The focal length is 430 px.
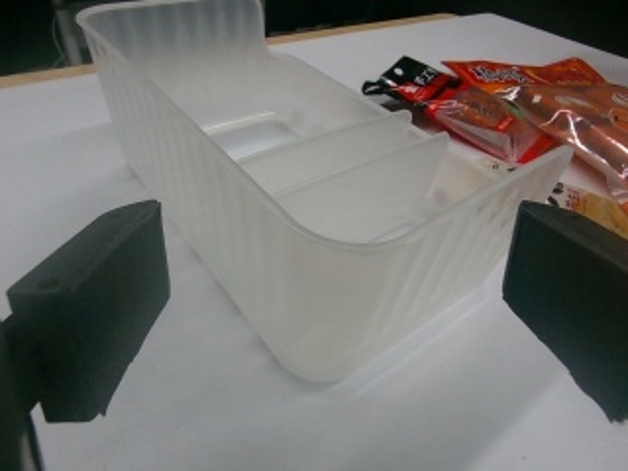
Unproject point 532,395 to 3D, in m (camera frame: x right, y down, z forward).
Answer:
(0.095, 0.070, 0.185)

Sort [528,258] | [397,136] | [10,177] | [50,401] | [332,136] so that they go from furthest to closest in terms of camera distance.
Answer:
[10,177], [397,136], [332,136], [528,258], [50,401]

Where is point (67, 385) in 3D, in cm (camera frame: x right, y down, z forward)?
(-3.9, 2.4, 6.7)

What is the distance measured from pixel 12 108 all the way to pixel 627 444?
437mm

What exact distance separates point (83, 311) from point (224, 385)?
0.120 meters

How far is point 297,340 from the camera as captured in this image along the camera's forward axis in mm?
154

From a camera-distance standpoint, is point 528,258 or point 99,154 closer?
point 528,258

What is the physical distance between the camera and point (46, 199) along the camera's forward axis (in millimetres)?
253

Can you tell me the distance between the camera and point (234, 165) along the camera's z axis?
0.130 m

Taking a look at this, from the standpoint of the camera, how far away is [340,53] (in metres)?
0.479

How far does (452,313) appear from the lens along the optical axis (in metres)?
0.216

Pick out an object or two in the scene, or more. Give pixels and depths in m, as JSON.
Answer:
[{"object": "translucent plastic bin", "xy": [316, 207], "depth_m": 0.194}]

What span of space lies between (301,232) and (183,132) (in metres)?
0.069

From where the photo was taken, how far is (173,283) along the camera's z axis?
21.4 centimetres

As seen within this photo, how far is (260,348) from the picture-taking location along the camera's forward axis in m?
0.190

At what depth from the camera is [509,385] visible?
188 mm

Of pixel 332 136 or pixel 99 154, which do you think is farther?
pixel 99 154

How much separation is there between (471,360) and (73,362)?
0.572 feet
